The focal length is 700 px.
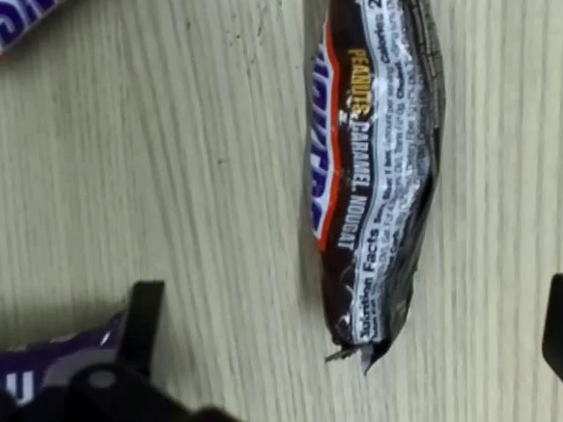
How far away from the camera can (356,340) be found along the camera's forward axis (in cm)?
21.1

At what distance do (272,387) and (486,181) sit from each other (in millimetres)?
98

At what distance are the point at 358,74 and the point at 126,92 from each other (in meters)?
0.072

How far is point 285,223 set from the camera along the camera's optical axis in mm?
229

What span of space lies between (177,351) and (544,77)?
0.146 metres

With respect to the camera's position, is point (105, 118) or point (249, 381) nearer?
point (105, 118)

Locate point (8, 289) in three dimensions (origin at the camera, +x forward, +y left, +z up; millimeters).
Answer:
(225, 90, -26)

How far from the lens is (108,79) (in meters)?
0.215

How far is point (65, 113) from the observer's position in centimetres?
21.6

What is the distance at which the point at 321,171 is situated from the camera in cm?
21.2

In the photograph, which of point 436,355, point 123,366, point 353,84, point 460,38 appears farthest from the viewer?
point 436,355

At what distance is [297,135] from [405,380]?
9.2cm

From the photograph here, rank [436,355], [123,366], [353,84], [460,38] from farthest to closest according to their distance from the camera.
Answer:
1. [436,355]
2. [460,38]
3. [353,84]
4. [123,366]

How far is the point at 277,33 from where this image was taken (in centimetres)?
21.7

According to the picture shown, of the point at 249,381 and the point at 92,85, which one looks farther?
the point at 249,381

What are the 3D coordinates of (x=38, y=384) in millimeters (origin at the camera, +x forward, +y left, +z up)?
(204, 72, -52)

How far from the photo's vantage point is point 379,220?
0.670 ft

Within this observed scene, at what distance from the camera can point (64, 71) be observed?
213 millimetres

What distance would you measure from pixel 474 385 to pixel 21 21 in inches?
7.32

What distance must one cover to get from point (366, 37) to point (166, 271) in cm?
9.7

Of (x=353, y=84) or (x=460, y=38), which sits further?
(x=460, y=38)

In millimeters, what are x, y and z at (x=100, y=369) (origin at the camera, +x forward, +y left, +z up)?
(113, 30, -26)

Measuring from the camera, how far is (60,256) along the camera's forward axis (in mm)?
224
